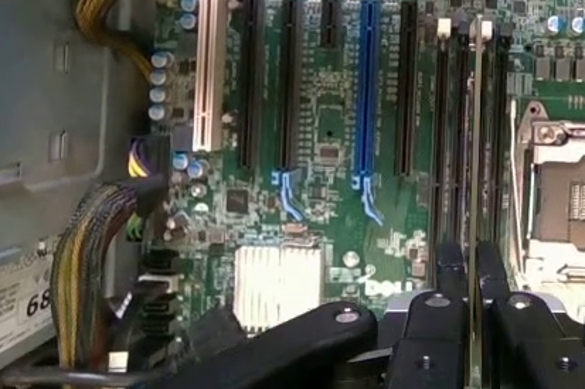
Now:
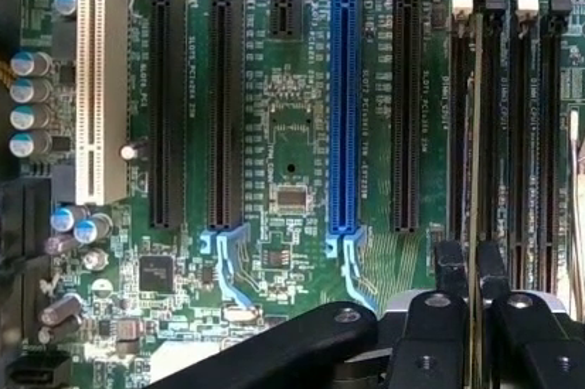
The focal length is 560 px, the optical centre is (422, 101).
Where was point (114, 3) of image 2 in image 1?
[221, 22]
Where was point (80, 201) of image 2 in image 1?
[195, 148]
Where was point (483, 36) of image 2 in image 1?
[457, 50]
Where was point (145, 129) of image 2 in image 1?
[235, 104]
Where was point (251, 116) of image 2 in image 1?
[304, 98]
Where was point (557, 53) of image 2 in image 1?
[505, 63]
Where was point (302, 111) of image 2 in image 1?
[338, 96]
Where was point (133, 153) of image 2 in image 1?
[230, 119]
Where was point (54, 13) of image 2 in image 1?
[178, 27]
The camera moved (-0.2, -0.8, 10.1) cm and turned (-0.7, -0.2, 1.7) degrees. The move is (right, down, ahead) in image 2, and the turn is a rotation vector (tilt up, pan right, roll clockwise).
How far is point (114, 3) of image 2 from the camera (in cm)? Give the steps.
In image 1: (221, 22)
Lens distortion: small
Corrected for the turn = (221, 22) rotated by (0.7, 0.2, -1.7) degrees = (221, 21)
Shift in x = 221 - 114 = 107 px
Pixels from centre = 221 - 422 = -201 px
Depth = (focal length * move right - pixels from centre * move ahead) / shift = (560 * (-0.2) - (-201) * 10.1) / 107 = (-112 - (-2030.1)) / 107 = 1918.1 / 107 = 17.9 cm
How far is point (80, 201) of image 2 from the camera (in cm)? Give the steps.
In image 1: (195, 148)
Lens distortion: small
Corrected for the turn = (195, 148) rotated by (0.7, 0.2, -1.7) degrees = (199, 148)
Shift in x = 199 - 80 = 119 px
Pixels from centre = 199 - 422 = -223 px
Depth = (focal length * move right - pixels from centre * move ahead) / shift = (560 * (-0.2) - (-223) * 10.1) / 119 = (-112 - (-2252.3)) / 119 = 2140.3 / 119 = 18.0 cm
